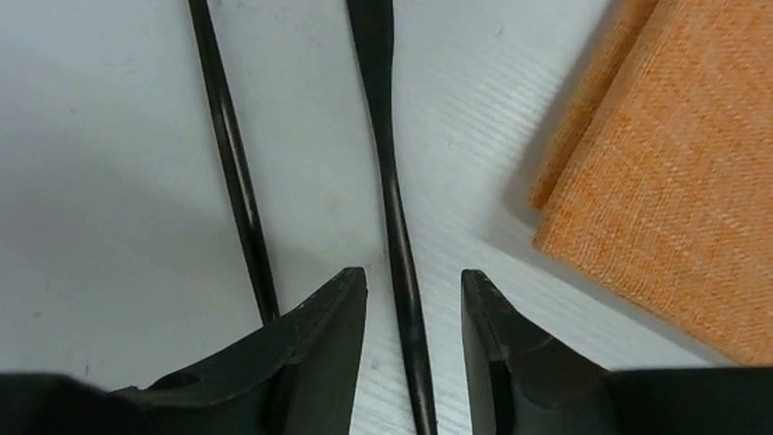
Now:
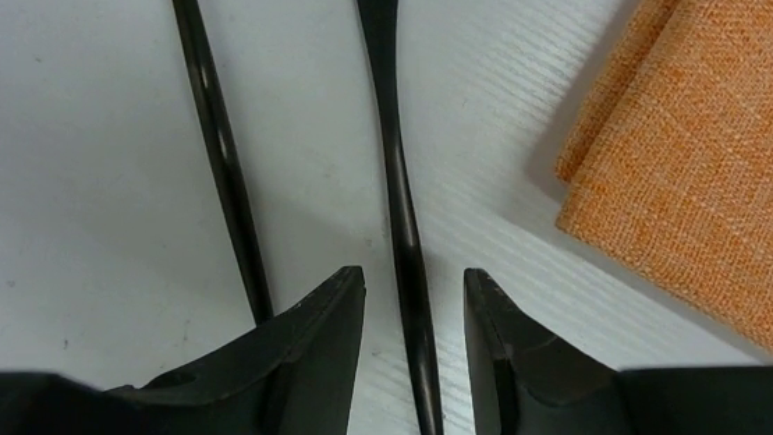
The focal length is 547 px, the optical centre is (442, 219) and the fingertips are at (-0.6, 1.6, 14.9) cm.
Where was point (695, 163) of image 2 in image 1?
[643, 191]
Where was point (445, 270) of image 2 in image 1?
[437, 290]
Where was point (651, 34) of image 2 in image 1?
[602, 86]
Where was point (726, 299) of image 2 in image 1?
[673, 303]
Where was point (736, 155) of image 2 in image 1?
[674, 184]
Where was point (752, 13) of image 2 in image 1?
[680, 70]
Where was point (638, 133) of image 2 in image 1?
[596, 167]
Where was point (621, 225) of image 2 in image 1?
[586, 243]
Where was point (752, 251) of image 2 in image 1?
[692, 263]
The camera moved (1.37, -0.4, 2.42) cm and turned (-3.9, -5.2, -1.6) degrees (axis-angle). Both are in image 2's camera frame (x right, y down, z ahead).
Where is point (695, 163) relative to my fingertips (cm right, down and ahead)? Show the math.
Match in image 1: (643, 191)
Lens distortion: small
Corrected for the turn = (643, 191) rotated by (3.9, 5.2, 1.6) degrees = (704, 158)
Disparity in x = 704 − 695 = 9 px, too small to triangulate
Depth by eye ≈ 14.6 cm
Right of the camera = (x − centre x) × depth ÷ focal length = (695 − 442) × 14.6 ÷ 547 = 6.8 cm
Down from the camera = (y − centre y) × depth ÷ focal length = (163 − 219) × 14.6 ÷ 547 = -1.5 cm
From the fingertips = (right, down, depth) − fingertips = (6.8, -1.5, 14.6) − (-0.6, 1.6, 14.9) = (7.4, -3.1, -0.3) cm
Would the fingertips close on that exact spot? no
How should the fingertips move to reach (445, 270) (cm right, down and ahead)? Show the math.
Match in image 1: (437, 290)
Lens distortion: small
Corrected for the turn = (437, 290) rotated by (3.9, 5.2, 1.6) degrees = (485, 253)
Disparity in x = 485 − 445 = 40 px
Pixels from centre = 485 − 442 = 43 px
Depth = (focal length × move right − pixels from centre × move ahead) ÷ disparity = (547 × 1.37 − 43 × 2.42) ÷ 40 = (749.39 − 104.06) ÷ 40 = 645.33 ÷ 40 = 16.1 cm
Right of the camera = (x − centre x) × depth ÷ focal length = (445 − 442) × 16.1 ÷ 547 = 0.1 cm
Down from the camera = (y − centre y) × depth ÷ focal length = (270 − 219) × 16.1 ÷ 547 = 1.5 cm
From the fingertips = (right, down, depth) − fingertips = (0.1, 1.5, 16.1) − (-0.6, 1.6, 14.9) = (0.7, -0.1, 1.2) cm
Would the fingertips close on that exact spot? maybe
